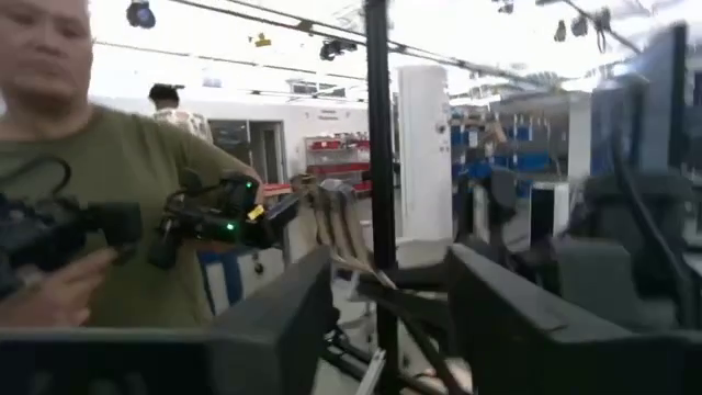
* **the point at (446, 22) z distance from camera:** 397.5 cm
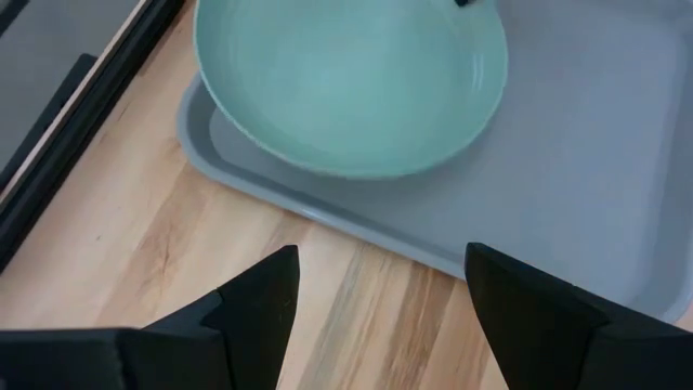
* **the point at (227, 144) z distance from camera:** 32.6 cm
